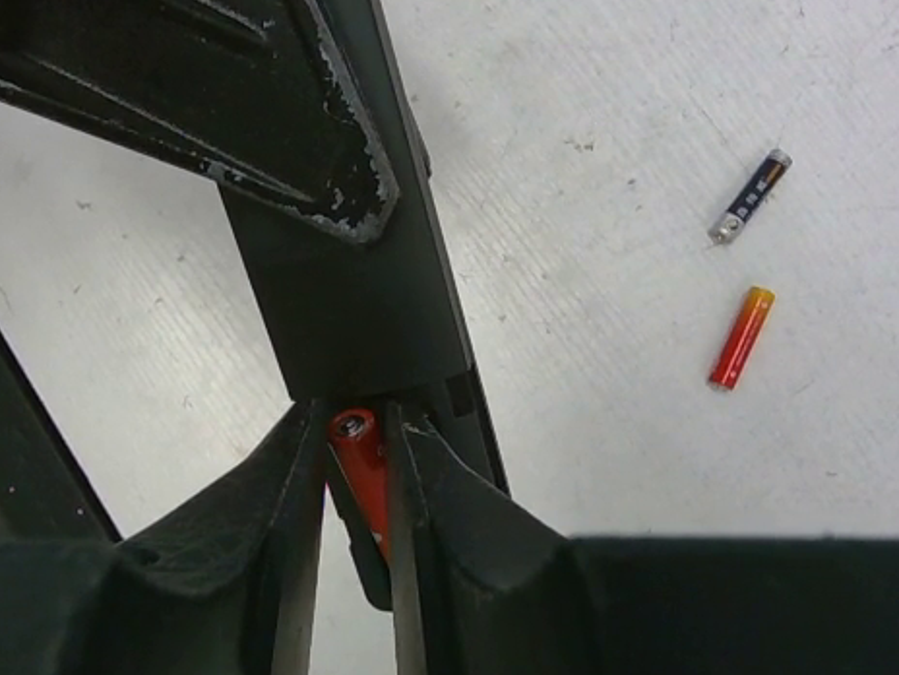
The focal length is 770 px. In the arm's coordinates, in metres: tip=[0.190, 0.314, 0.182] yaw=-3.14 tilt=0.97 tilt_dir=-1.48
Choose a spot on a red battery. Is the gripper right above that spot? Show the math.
Red battery: pixel (756, 305)
Going straight down, the gripper lands at: (352, 417)
Gap right in the picture ≈ 0.139 m
Gap up in the picture ≈ 0.041 m
Picture right, in the arm's axes = (cos(yaw), sin(yaw)) = (cos(-3.14), sin(-3.14)) = (-1.000, -0.002)
Picture up, in the arm's axes = (-sin(yaw), cos(yaw)) = (0.002, -1.000)
Move = gap right * picture right + gap up * picture up = 0.139 * (-1.000, -0.002) + 0.041 * (0.002, -1.000) = (-0.139, -0.041) m
Target = tip + move = (0.190, 0.314) + (-0.139, -0.041) = (0.051, 0.273) m
Length of the move = sqrt((-0.139)^2 + (-0.041)^2) = 0.145 m
Lined up (within 0.02 m)? 0.145 >= 0.02, so no
